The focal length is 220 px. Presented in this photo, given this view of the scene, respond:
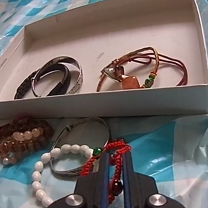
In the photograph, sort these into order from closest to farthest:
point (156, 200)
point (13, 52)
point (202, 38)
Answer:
point (156, 200)
point (202, 38)
point (13, 52)

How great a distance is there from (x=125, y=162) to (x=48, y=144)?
11.6 cm

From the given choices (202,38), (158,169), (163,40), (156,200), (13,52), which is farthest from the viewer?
(13,52)

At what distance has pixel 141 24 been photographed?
276 millimetres

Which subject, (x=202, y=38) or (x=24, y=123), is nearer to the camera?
(x=202, y=38)

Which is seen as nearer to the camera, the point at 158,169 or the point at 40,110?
the point at 158,169

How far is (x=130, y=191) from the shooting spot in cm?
8.5

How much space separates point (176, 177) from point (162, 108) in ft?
0.199

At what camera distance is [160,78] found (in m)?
0.206

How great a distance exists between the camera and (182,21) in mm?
248

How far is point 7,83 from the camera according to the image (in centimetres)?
32.2

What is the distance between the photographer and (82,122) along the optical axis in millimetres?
208

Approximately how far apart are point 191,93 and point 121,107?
61mm

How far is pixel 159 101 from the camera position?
0.163m

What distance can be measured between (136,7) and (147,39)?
69 millimetres

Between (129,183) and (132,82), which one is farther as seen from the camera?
(132,82)

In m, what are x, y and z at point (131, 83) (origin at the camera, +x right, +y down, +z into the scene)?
(0.025, -0.019, 0.197)

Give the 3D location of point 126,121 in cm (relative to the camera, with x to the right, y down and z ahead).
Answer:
(2.0, 1.5, 18.8)

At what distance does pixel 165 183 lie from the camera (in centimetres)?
12.4

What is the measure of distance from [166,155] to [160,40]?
0.151 m

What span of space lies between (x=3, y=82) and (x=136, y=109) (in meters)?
0.240

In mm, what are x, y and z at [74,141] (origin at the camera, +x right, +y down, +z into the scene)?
(-27, 35, 194)

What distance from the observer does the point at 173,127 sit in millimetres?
155
